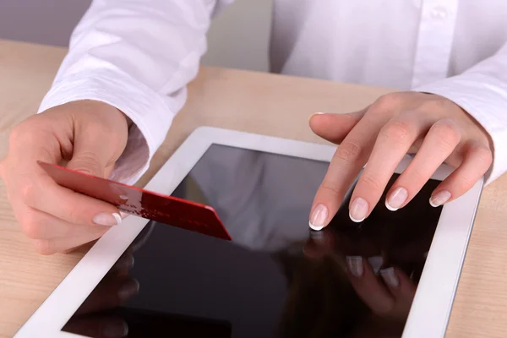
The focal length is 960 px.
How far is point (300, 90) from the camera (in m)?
0.625
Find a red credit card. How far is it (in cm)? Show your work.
Position in the image: (142, 202)
Endpoints: (39, 163), (230, 236)
Span in the image = sqrt((230 - 39)**2 + (236 - 163)**2) = 204 px
Physical span ~ 9.0 cm
Distance from the camera = focal length * physical span / span in the image = 960 * 9.0 / 204 = 42.4 cm
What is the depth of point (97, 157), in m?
0.473
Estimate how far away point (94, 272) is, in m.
0.446
